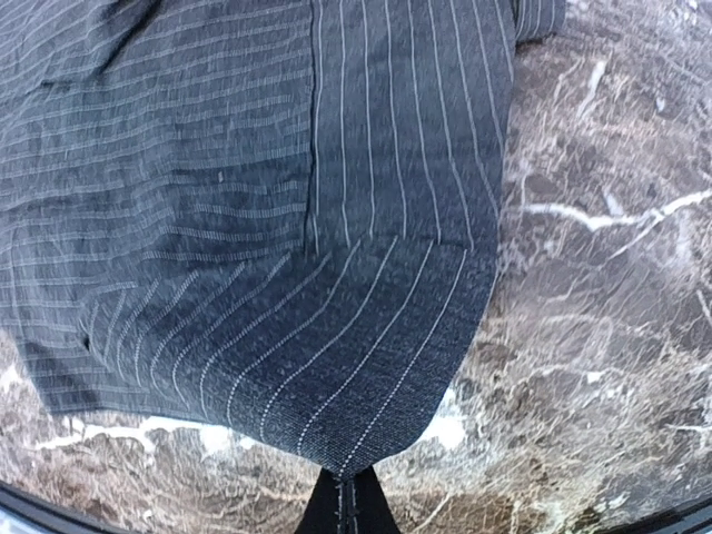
the surface at (496,201) → the surface at (456,117) length - 0.04 meters.
the surface at (346,80) z distance from camera - 0.17 meters.
camera depth of the surface at (160,274) - 0.18 meters.
the surface at (102,48) to the surface at (411,229) straight line - 0.20 meters.
the surface at (456,117) observed depth - 0.16 meters.
dist the surface at (160,274) to the surface at (346,80) - 0.13 meters.
the surface at (496,201) depth estimate - 0.17 meters.
